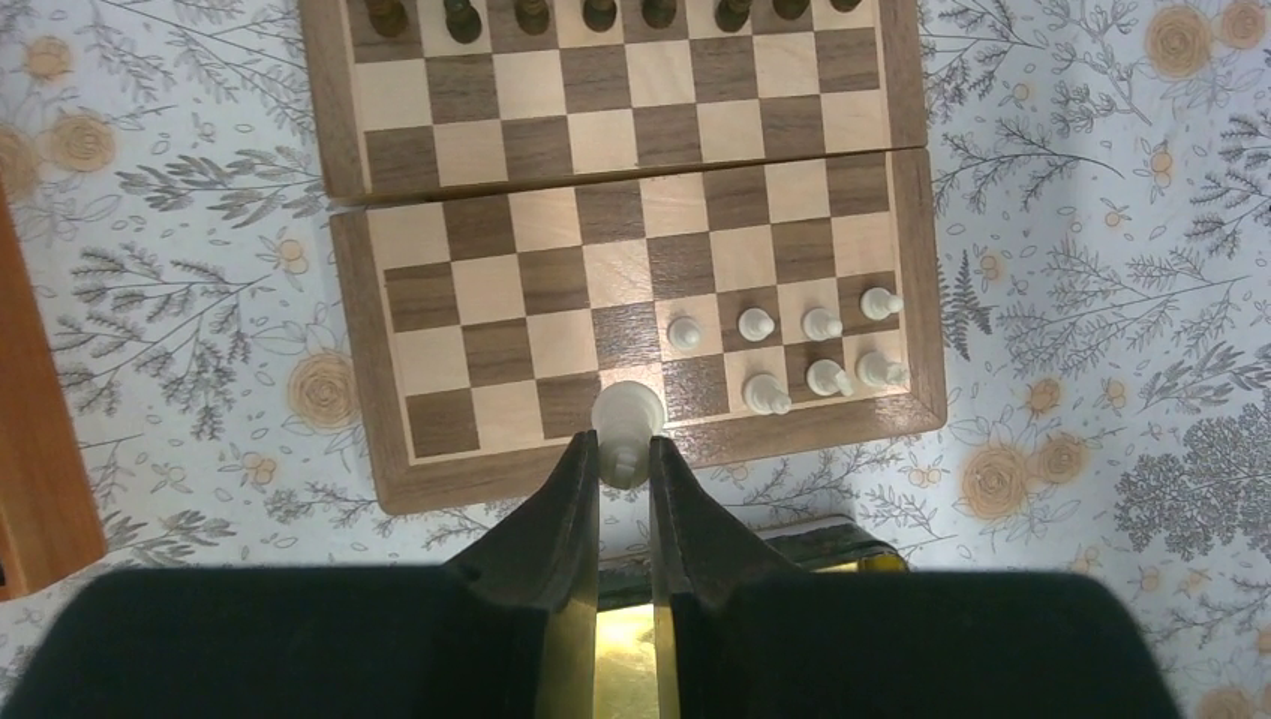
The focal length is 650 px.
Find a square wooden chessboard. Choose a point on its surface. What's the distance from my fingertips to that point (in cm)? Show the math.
Where the fingertips would meet: at (629, 447), depth: about 14.9 cm
Square wooden chessboard: at (517, 291), depth: about 30.4 cm
Ahead = object depth - fingertip depth = 30.4 - 14.9 = 15.5 cm
Right of the fingertips: about -5.5 cm
Down from the fingertips: about -5.4 cm
Distance = sqrt(ahead^2 + right^2 + down^2) = sqrt(15.5^2 + (-5.5)^2 + (-5.4)^2) = 17.3 cm
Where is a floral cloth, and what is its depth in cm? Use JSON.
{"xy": [1091, 472], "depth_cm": 37.3}
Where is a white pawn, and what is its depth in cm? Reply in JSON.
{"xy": [765, 397], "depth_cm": 30.9}
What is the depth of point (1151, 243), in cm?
36.5
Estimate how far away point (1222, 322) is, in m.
0.37
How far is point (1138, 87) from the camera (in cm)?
35.6
